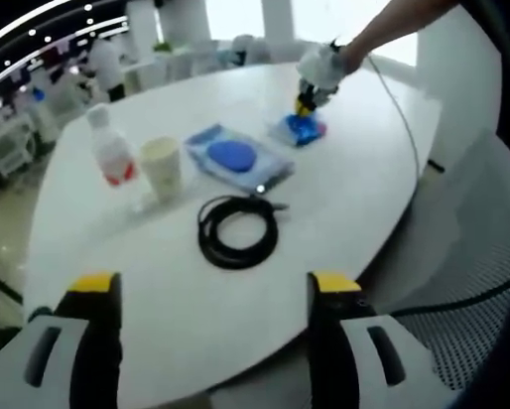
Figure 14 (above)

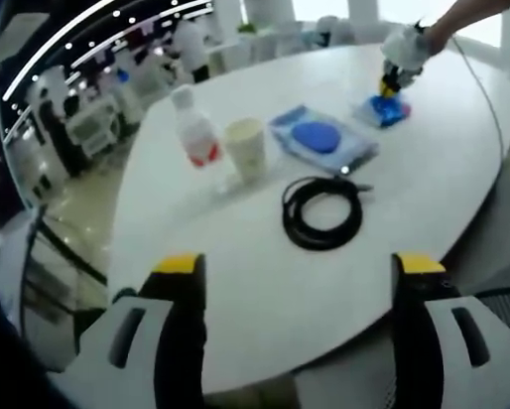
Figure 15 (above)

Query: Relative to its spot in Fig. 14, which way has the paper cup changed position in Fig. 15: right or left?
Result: right
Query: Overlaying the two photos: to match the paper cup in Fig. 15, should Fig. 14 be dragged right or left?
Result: right
